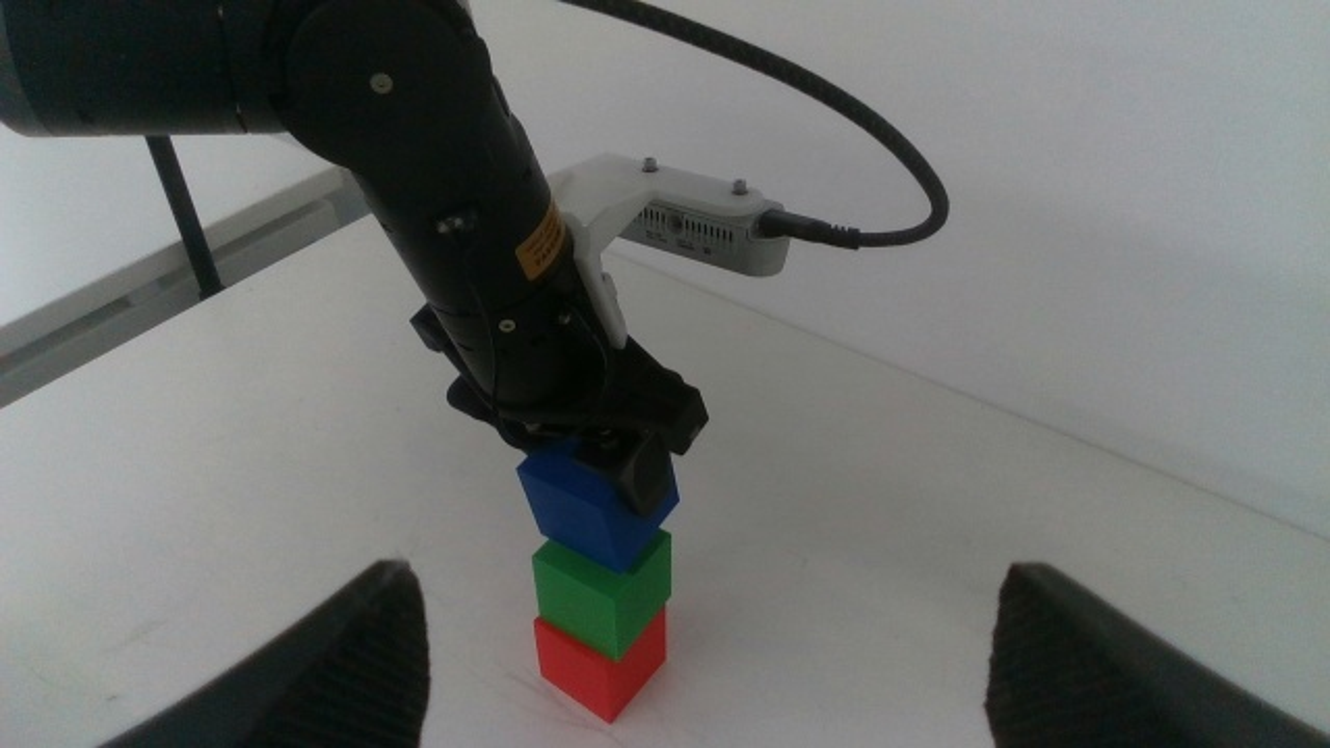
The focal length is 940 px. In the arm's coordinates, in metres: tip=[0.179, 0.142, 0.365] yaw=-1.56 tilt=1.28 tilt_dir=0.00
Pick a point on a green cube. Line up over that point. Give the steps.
Green cube: pixel (597, 603)
Spot straight below the gripper: below the image
Gap right in the image ≈ -0.034 m
Gap up in the image ≈ 0.211 m
Image right, in the arm's axes = (cos(yaw), sin(yaw)) = (cos(-1.56), sin(-1.56)) = (0.011, -1.000)
Image up, in the arm's axes = (-sin(yaw), cos(yaw)) = (1.000, 0.011)
Move = gap right × image right + gap up × image up = -0.034 × (0.011, -1.000) + 0.211 × (1.000, 0.011) = (0.211, 0.036) m
New position = tip + move = (0.179, 0.142) + (0.211, 0.036) = (0.390, 0.178) m
Distance to move = √(0.211² + 0.036²) = 0.214 m
Lined up before the move (within 0.02 m)? 0.214 ≥ 0.02, so no
